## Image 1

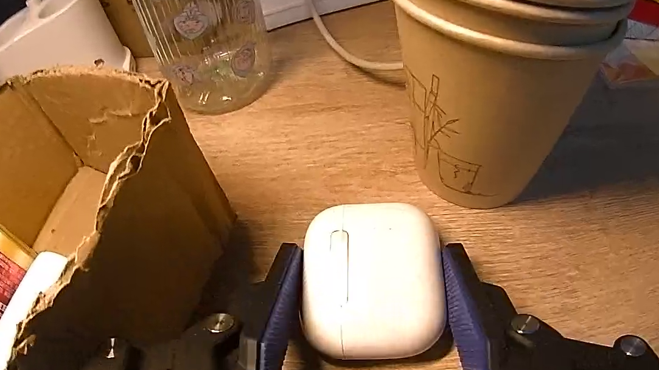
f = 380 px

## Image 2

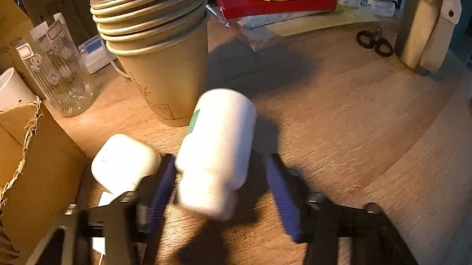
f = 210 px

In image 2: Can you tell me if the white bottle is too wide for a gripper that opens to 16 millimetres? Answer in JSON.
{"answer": true}
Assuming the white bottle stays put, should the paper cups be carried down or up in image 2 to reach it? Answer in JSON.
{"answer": "down"}
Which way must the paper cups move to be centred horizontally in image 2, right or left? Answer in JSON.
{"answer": "right"}
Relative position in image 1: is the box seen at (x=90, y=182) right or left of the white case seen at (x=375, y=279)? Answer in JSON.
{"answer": "left"}
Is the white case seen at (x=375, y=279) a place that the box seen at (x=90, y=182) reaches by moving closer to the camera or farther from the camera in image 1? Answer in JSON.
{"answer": "closer"}
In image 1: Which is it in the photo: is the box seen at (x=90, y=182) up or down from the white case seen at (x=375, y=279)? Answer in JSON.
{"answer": "up"}
